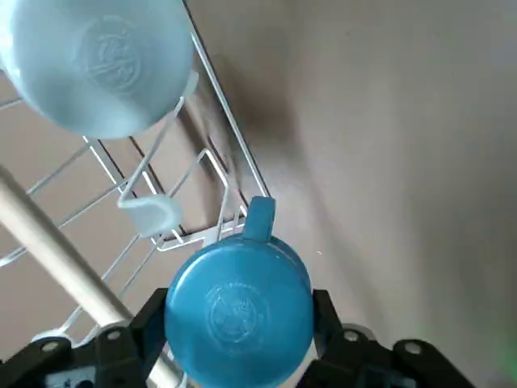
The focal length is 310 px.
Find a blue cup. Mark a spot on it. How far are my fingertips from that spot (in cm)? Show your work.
Where the fingertips would meet: at (243, 300), depth ≈ 15.6 cm
Blue cup: at (239, 316), depth ≈ 12.3 cm
Forward = object depth - fingertip depth = 12.3 - 15.6 = -3.3 cm
Right of the fingertips ≈ 0.0 cm
Down from the fingertips ≈ -0.4 cm
Total distance = √(forward² + right² + down²) = √((-3.3)² + 0.0² + (-0.4)²) = 3.3 cm
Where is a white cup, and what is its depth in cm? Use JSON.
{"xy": [105, 60], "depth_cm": 10.7}
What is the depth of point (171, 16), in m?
0.11
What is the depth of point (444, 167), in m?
0.29
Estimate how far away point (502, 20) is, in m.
0.23
